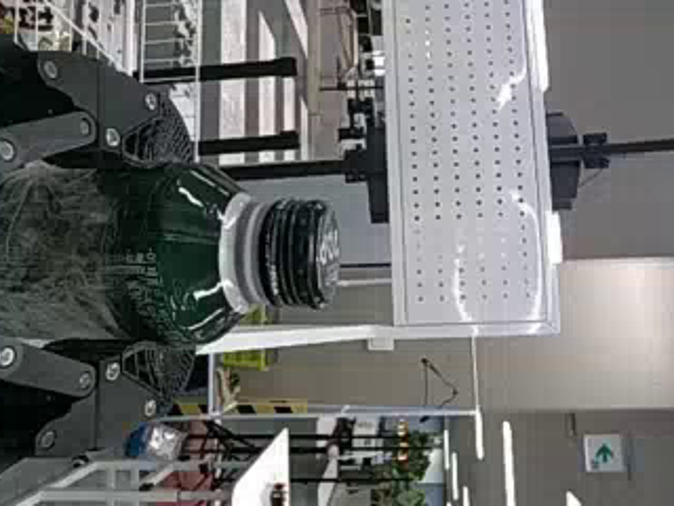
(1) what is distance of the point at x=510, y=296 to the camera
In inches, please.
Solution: That's 20.4 in.
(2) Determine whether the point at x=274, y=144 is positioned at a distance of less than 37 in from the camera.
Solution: No.
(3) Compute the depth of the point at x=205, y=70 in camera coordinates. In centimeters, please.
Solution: 185.5 cm from the camera.
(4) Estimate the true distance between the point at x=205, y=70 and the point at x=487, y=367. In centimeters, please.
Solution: Roughly 174.8 cm in a straight line.
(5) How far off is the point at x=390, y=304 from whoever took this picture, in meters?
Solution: The depth is 2.142 m.
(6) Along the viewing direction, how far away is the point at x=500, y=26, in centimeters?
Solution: Depth: 55.6 cm.
